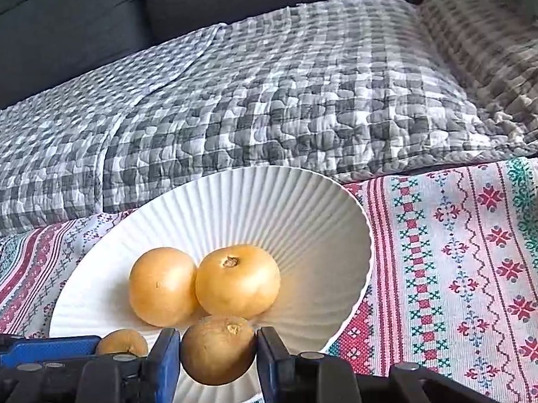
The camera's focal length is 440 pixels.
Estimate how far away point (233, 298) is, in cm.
24.4
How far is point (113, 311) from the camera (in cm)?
29.1
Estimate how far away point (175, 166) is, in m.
0.40
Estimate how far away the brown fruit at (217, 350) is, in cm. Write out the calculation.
True size ≈ 2.2 cm
Edges: (217, 315), (217, 385)
Size in pixels = 385 - 315 = 70 px
Depth = focal length · true size / size in pixels = 440 · 2.2 / 70 = 13.8 cm
